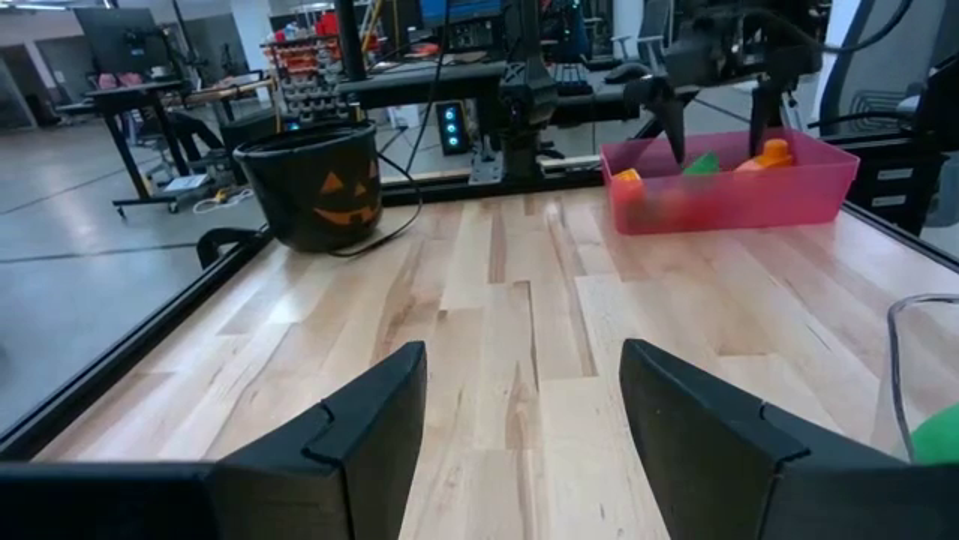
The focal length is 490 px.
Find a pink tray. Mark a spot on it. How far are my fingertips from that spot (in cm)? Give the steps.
Where the fingertips would meet: pixel (528, 359), depth ≈ 11.0 cm
Pink tray: pixel (794, 195), depth ≈ 51.1 cm
Ahead = object depth - fingertip depth = 51.1 - 11.0 = 40.1 cm
Right of the fingertips ≈ 32.0 cm
Down from the fingertips ≈ -10.3 cm
Distance = √(ahead² + right² + down²) = √(40.1² + 32.0² + (-10.3)²) = 52.3 cm
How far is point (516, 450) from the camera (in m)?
0.30
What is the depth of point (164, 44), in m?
3.61
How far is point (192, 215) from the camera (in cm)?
366.0
